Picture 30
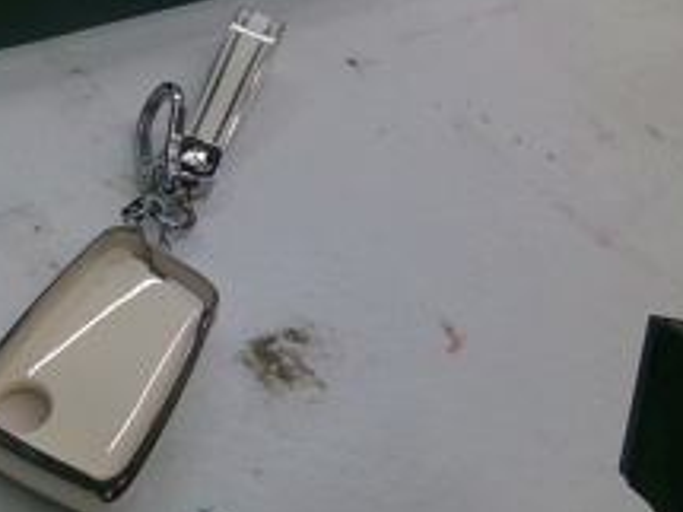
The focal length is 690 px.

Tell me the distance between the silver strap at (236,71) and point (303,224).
6.5 centimeters
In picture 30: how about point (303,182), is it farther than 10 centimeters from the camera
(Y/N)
Y
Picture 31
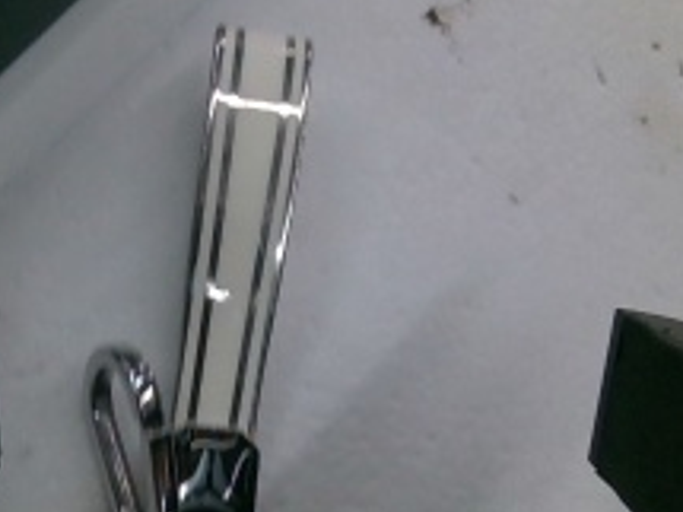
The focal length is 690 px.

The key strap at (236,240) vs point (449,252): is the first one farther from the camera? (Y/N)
N
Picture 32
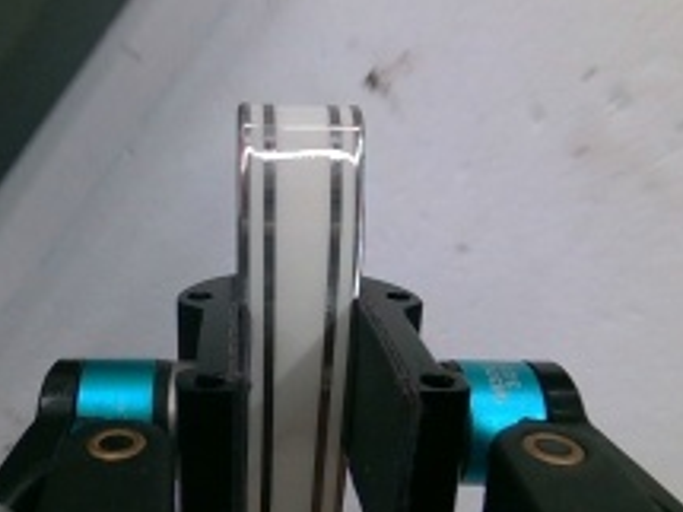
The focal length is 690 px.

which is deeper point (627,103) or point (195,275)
point (627,103)
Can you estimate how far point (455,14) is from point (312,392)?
11.8 centimeters
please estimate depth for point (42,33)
13.2 centimeters
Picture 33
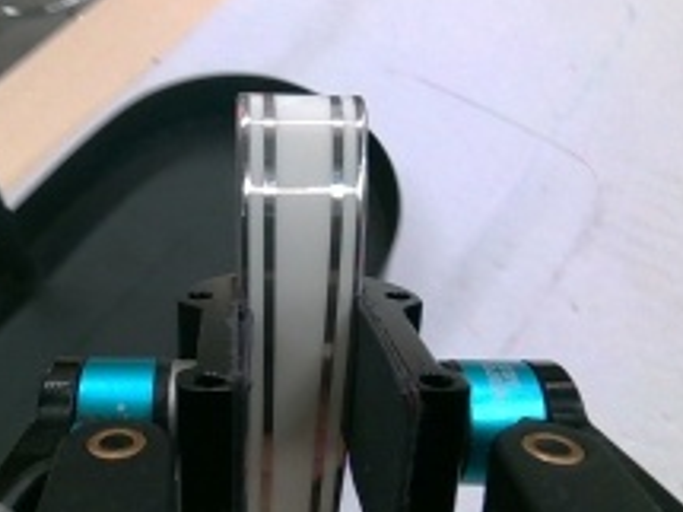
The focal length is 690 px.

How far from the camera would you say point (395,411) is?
7.9 centimeters
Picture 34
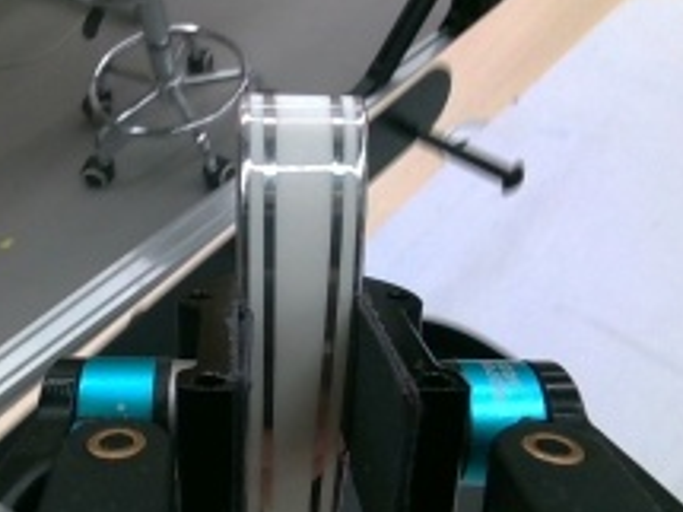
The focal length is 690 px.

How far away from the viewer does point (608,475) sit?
7.0 centimeters
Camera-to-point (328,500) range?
9.7 centimeters
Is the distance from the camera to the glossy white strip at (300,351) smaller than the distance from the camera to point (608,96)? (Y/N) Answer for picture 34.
Y
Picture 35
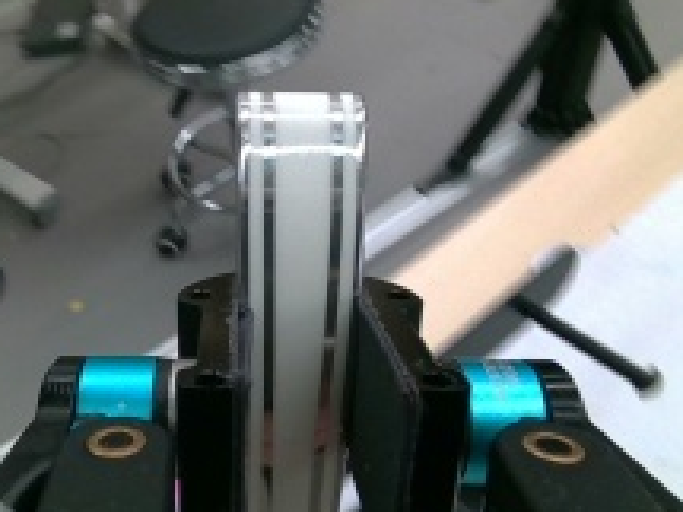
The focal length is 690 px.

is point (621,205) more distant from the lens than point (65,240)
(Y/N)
N
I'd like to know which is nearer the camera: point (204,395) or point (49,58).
point (204,395)
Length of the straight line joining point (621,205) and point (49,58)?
181.8 centimeters
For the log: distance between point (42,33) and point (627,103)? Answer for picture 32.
13.6 centimeters
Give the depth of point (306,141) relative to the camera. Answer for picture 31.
14.4 centimeters
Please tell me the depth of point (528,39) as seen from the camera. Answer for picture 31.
16.6 centimeters
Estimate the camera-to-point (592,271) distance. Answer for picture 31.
15.2 centimeters
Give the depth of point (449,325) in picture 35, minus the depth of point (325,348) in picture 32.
37.9 centimeters
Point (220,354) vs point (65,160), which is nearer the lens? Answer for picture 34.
point (220,354)
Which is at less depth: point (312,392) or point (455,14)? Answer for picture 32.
point (312,392)
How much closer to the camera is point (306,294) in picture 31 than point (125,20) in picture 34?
154.1 centimeters
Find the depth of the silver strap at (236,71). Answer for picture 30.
24.4 centimeters
